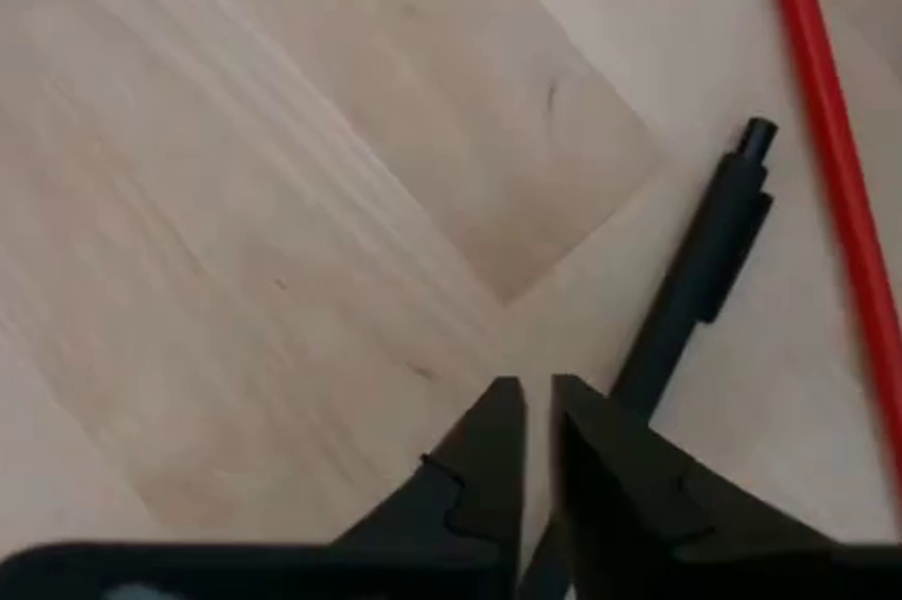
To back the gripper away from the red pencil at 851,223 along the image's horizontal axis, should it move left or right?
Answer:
left
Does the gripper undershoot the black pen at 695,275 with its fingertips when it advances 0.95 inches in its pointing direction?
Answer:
yes
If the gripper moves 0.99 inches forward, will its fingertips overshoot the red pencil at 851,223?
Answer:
no
